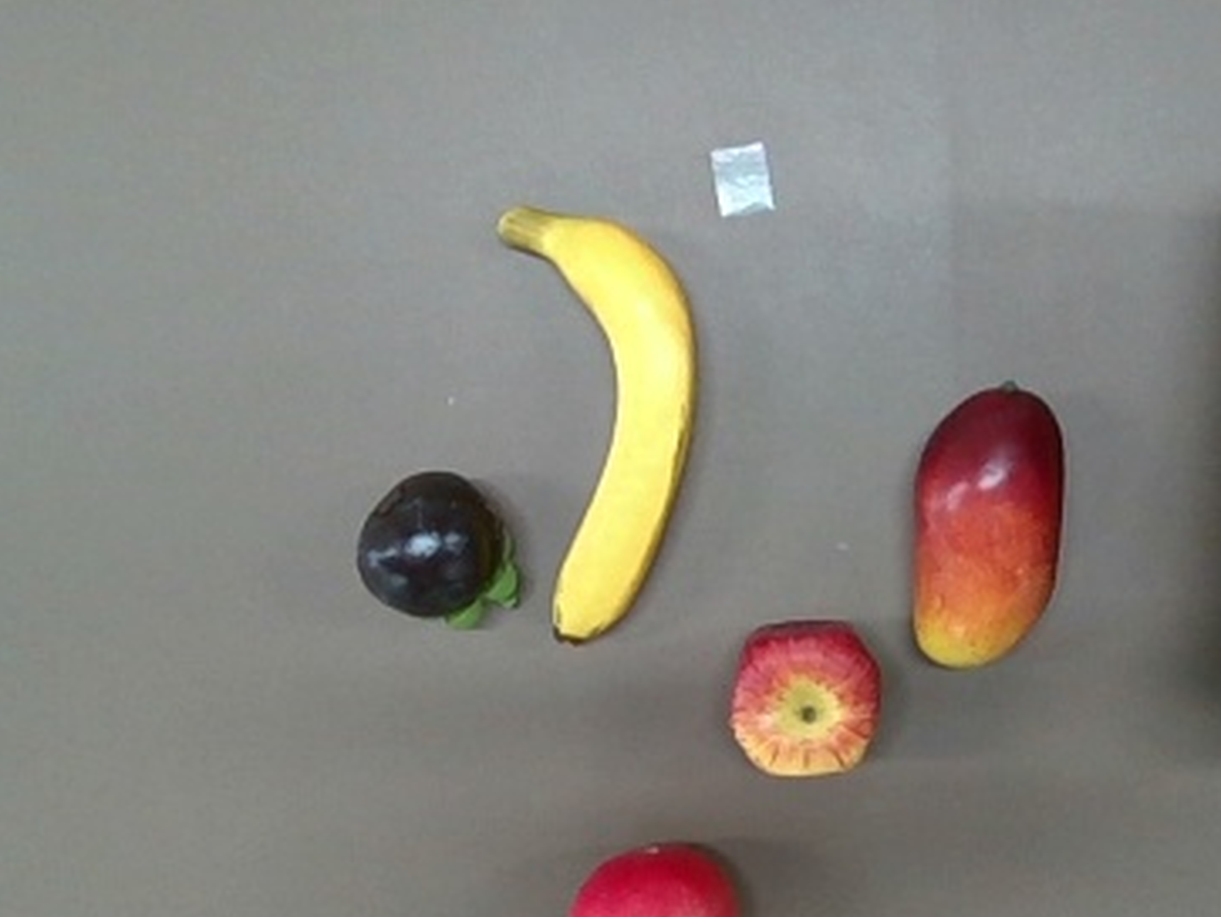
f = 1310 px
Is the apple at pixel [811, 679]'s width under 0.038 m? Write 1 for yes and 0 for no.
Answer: 0
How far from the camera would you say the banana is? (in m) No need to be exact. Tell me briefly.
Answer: Looks like 0.55 m.
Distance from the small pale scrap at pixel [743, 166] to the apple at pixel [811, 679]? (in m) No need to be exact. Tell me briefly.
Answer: Straight line: 0.23 m.
